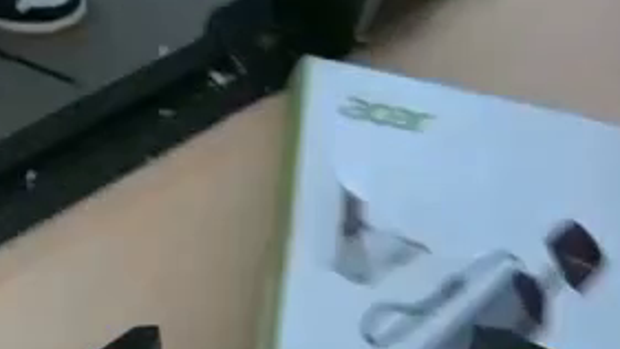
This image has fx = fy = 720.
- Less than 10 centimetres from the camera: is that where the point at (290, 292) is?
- no
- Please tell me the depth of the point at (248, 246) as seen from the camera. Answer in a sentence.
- The point at (248, 246) appears at a camera distance of 15.4 centimetres.
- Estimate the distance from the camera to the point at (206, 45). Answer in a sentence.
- The range from the camera to the point at (206, 45) is 16.6 centimetres.
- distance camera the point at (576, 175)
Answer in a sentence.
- Looking through the camera, the point at (576, 175) is about 16.3 centimetres away.
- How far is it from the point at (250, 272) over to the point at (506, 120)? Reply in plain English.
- Straight-line distance, the point at (250, 272) to the point at (506, 120): 6.5 centimetres.
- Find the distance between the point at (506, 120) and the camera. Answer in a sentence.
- The point at (506, 120) is at a depth of 16.4 centimetres.
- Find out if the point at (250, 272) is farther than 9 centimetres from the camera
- yes
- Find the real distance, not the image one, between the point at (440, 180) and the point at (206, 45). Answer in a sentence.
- A straight line from the point at (440, 180) to the point at (206, 45) would be 6.0 centimetres long.
